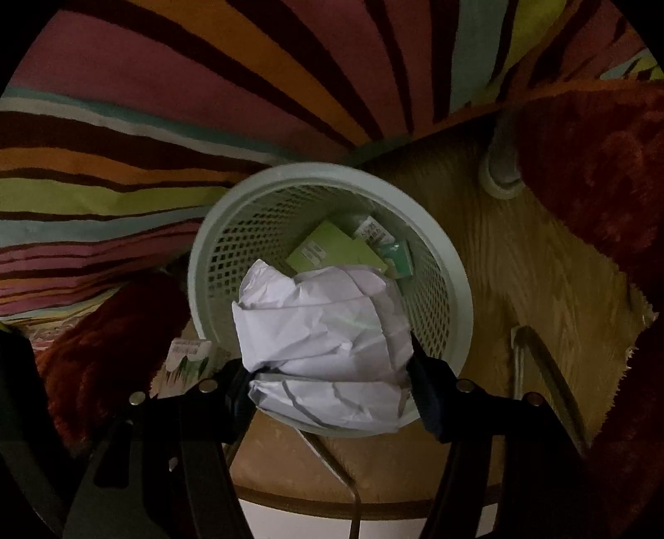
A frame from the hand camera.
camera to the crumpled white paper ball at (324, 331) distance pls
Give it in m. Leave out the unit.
0.079
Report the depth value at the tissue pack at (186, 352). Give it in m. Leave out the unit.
0.127
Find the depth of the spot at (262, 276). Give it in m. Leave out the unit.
0.097
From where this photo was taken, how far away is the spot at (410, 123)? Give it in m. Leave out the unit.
0.195
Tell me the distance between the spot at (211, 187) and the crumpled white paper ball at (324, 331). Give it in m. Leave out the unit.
0.162
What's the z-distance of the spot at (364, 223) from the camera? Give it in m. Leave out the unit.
0.351
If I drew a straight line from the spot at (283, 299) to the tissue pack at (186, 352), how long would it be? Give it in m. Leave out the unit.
0.091
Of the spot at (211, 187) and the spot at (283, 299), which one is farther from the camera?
spot at (211, 187)
